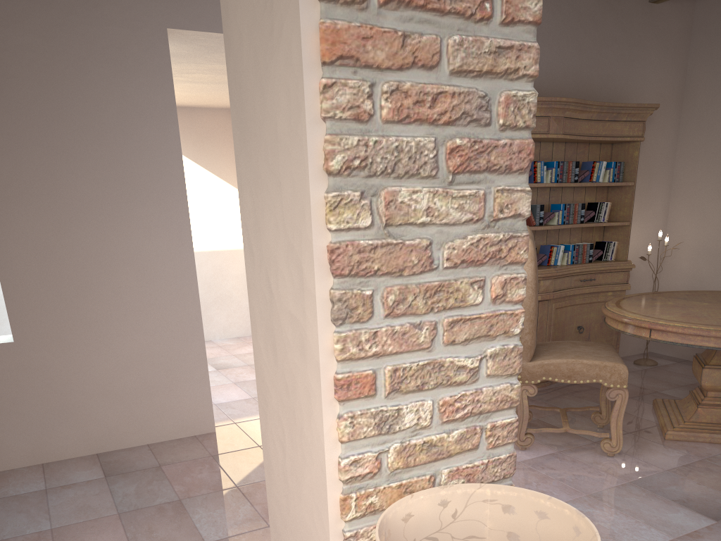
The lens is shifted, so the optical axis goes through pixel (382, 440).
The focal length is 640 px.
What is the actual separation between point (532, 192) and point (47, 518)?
3.85m

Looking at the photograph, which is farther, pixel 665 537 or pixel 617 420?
pixel 617 420

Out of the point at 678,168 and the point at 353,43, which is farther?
the point at 678,168

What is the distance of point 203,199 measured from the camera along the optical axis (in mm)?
6398

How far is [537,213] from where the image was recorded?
4.58 m

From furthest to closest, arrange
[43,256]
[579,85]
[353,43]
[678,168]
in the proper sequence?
[678,168], [579,85], [43,256], [353,43]

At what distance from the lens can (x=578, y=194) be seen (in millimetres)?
4906

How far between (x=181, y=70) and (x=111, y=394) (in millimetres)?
2369

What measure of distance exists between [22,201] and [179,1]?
132 cm

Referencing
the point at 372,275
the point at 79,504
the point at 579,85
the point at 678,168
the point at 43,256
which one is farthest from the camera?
the point at 678,168

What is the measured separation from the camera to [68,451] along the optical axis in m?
3.72

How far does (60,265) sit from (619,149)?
403cm

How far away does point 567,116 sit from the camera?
14.1 feet

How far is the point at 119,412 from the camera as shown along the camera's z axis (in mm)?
3793

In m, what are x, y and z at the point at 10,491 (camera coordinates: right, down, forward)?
(-1.93, 0.26, 3.32)

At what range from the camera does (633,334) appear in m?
3.57

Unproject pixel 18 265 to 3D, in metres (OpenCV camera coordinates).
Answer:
(-1.89, -0.91, 3.33)

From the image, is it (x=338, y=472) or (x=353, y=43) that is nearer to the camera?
(x=353, y=43)

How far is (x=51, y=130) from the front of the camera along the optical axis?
3220mm

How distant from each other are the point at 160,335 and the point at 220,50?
69.2 inches

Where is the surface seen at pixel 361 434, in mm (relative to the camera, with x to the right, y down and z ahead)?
(-38, -13, 1191)

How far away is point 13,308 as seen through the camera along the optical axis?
337 cm

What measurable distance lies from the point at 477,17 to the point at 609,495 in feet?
8.11
